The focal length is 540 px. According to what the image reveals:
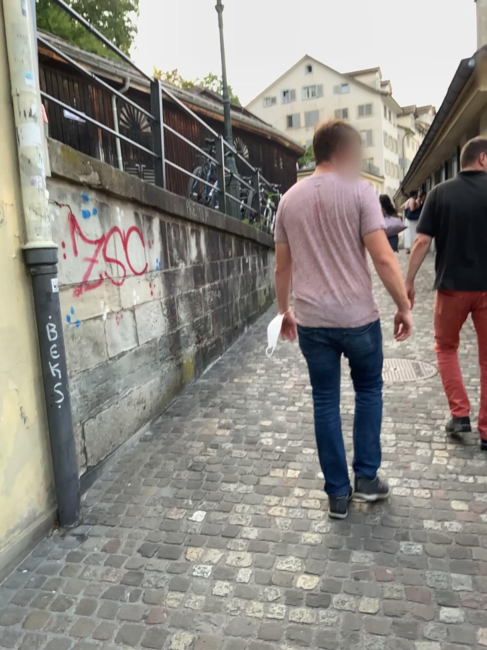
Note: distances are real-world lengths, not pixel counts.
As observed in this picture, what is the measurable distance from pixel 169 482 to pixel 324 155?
76.0 inches

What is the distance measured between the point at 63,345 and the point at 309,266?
4.05ft

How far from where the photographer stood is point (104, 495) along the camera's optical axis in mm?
2961

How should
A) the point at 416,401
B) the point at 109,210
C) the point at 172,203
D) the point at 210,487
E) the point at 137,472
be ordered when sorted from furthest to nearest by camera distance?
the point at 172,203 → the point at 416,401 → the point at 109,210 → the point at 137,472 → the point at 210,487

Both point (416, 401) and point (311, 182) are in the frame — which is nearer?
point (311, 182)

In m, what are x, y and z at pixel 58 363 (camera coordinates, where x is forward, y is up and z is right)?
(2.58, -0.19, -0.88)

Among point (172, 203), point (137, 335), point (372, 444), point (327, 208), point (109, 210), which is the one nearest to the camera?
point (327, 208)

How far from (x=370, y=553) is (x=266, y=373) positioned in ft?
8.76

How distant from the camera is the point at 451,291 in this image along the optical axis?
313cm

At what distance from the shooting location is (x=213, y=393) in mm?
4512

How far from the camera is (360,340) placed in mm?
2535

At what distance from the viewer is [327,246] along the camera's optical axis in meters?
2.44

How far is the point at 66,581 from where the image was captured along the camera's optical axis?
2.29m

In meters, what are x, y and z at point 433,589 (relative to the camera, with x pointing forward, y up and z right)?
(2.14, -1.04, 0.74)

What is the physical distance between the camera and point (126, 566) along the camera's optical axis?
236 cm

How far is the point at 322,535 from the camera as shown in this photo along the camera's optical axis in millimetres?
2502

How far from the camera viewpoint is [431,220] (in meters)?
3.20

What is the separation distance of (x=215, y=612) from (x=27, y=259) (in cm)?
170

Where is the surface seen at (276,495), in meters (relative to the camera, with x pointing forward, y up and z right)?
(2.88, -0.91, 0.17)

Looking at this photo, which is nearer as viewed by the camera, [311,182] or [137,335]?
[311,182]

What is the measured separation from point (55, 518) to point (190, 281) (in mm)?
2603

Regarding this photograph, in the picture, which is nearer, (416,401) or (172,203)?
(416,401)

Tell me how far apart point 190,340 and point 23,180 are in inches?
100
